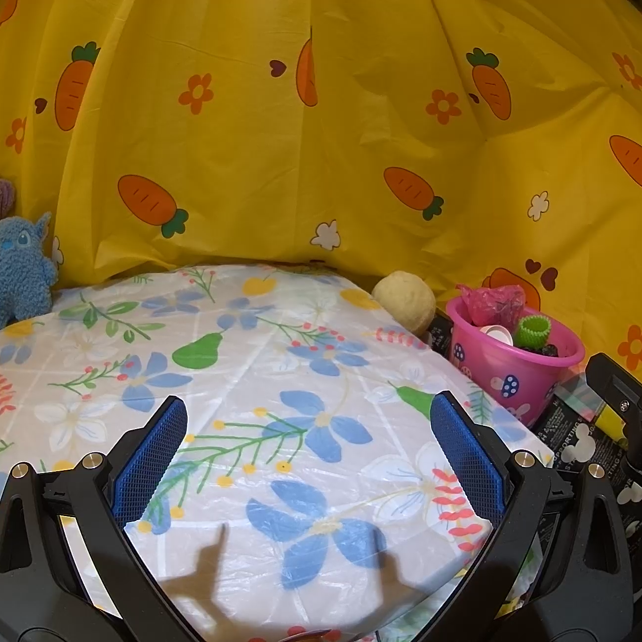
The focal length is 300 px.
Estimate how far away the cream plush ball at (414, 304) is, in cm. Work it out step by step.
Physical span: about 13.3 cm
Edges: (386, 276), (430, 321)
Span in pixels = sqrt((430 - 386)^2 + (321 - 276)^2) = 63 px
Distance from the camera = focal length * physical span / span in pixels = 300 * 13.3 / 63 = 63.3 cm
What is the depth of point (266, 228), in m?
0.537
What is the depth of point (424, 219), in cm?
66.6
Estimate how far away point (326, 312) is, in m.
0.488
